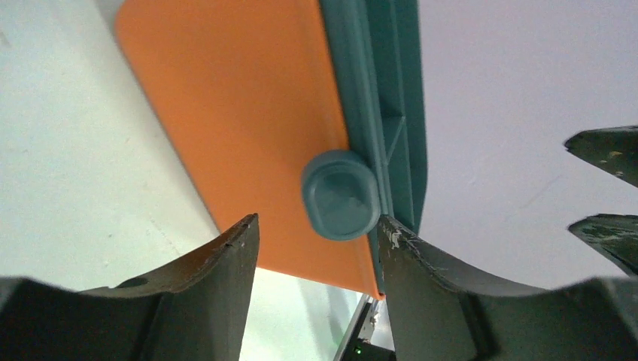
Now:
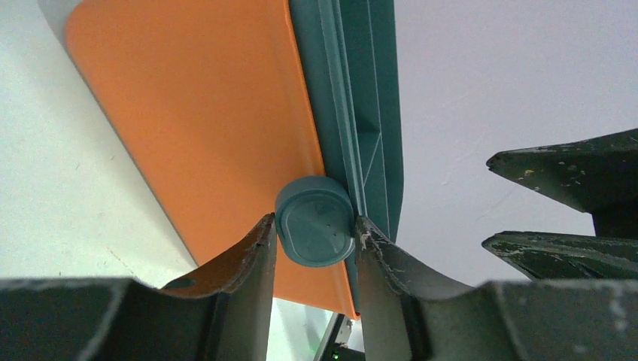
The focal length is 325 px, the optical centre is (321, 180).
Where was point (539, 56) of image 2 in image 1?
[572, 47]
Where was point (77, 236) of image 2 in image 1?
[120, 203]
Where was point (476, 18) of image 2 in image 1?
[503, 12]
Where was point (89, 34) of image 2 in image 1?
[135, 23]
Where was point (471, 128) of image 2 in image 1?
[499, 124]
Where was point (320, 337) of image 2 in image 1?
[343, 331]
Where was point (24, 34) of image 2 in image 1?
[83, 25]
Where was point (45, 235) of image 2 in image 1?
[95, 199]
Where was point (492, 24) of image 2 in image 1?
[520, 17]
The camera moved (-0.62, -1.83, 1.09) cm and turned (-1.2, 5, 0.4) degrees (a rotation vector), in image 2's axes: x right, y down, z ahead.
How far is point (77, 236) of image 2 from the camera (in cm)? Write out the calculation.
In image 1: (120, 203)
Lens distortion: small
Corrected for the turn = (120, 203) rotated by (1.2, -5, -0.4) degrees = (79, 199)
Disparity in y = 199 − 236 = -37 px
Pixels from centre = 199 − 180 = 19 px
Depth = (focal length × move down − pixels from centre × move ahead) ÷ disparity = (325 × (-1.83) − 19 × 1.09) ÷ (-37) = (-594.75 − 20.71) ÷ (-37) = -615.46 ÷ (-37) = 16.6 cm
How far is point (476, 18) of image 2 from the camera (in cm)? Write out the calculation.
In image 1: (503, 12)
Lens distortion: small
Corrected for the turn = (503, 12) rotated by (1.2, -5, -0.4) degrees = (468, 10)
Disparity in x = 468 − 476 = -8 px, too small to triangulate
Depth ≈ 49.0 cm
